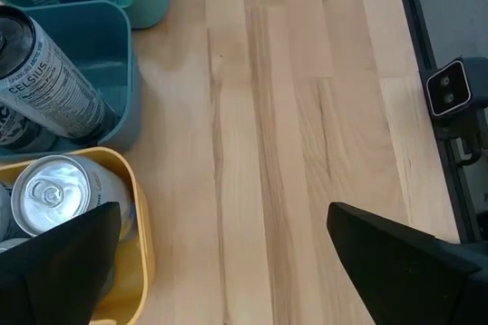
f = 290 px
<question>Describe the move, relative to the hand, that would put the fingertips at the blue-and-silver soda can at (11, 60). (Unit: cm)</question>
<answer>Left 13.0 centimetres; up 5.4 centimetres; forward 9.5 centimetres</answer>
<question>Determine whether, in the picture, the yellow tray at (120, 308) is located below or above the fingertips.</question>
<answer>Below</answer>
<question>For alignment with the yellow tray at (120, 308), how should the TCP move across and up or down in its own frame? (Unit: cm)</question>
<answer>Left 9.0 centimetres; down 16.8 centimetres</answer>
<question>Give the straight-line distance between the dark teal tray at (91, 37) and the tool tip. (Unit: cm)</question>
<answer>Approximately 29.0 centimetres</answer>
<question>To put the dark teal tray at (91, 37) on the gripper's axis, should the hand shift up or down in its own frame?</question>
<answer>Up</answer>
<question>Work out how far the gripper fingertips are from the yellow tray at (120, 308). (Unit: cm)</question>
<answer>Approximately 22.4 centimetres</answer>
